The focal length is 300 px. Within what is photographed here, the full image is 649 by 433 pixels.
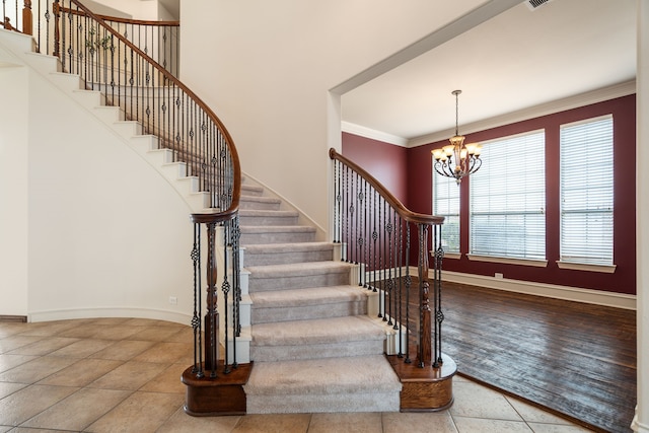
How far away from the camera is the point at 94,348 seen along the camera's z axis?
2760 millimetres

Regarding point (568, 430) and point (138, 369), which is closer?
point (568, 430)

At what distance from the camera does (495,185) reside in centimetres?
554

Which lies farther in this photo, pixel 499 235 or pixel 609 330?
pixel 499 235

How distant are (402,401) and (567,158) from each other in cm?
477

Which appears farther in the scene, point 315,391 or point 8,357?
point 8,357

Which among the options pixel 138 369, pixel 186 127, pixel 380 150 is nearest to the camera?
pixel 138 369

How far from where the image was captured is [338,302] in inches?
98.2

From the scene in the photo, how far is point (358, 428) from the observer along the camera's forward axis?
172 centimetres

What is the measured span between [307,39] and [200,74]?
2.26 m

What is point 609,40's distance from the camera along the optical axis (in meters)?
3.19

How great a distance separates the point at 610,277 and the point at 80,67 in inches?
336

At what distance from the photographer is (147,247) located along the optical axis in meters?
3.58

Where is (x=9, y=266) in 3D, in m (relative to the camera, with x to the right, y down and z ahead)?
(-3.63, 0.57, 3.47)

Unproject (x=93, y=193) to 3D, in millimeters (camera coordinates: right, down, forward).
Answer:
(-2770, -280, 3613)

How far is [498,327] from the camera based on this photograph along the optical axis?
11.2 feet

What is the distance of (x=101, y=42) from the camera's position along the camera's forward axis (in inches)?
206

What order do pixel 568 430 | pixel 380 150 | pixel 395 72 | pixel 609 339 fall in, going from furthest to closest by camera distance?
1. pixel 380 150
2. pixel 395 72
3. pixel 609 339
4. pixel 568 430

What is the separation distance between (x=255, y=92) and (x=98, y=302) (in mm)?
3472

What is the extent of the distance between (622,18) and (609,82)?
1.68 m

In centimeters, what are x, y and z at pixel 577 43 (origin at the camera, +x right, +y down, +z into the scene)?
(274, -188, 325)

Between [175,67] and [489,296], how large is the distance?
6.94 metres

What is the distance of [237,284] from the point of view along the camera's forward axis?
7.38 feet
